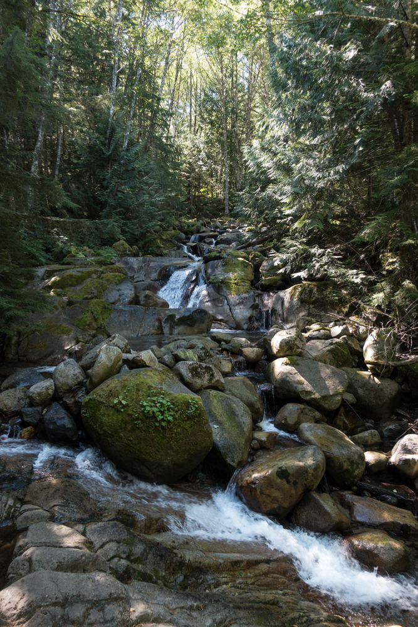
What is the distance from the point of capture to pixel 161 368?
5246 mm

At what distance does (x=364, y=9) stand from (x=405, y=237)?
5575mm

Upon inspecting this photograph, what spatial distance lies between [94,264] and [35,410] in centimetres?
766

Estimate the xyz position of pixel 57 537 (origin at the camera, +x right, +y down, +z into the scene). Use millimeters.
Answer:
(-1356, 2003, 2662)

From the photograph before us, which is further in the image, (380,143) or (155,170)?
(155,170)

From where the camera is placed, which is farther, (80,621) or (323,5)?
(323,5)

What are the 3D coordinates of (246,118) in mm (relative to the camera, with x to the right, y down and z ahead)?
(3344, -17306, 26484)

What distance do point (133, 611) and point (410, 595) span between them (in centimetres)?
309

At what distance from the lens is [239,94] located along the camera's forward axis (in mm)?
28219

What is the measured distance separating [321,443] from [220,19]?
21.3 metres

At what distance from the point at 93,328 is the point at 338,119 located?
8.91 m

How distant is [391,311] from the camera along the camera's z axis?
743 centimetres

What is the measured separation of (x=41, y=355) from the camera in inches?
279

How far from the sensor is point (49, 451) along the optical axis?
450 centimetres

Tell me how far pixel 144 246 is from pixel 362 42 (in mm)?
11809

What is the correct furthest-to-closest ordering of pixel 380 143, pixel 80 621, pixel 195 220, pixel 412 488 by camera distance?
pixel 195 220 > pixel 380 143 > pixel 412 488 > pixel 80 621

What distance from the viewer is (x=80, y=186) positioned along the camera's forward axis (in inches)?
571

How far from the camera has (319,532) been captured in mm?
3885

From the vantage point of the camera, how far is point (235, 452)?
4.63 metres

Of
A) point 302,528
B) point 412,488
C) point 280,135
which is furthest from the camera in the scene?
point 280,135

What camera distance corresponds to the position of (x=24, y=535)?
105 inches

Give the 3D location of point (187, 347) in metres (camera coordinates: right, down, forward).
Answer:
(-0.50, 0.76, 6.76)

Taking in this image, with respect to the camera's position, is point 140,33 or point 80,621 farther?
point 140,33
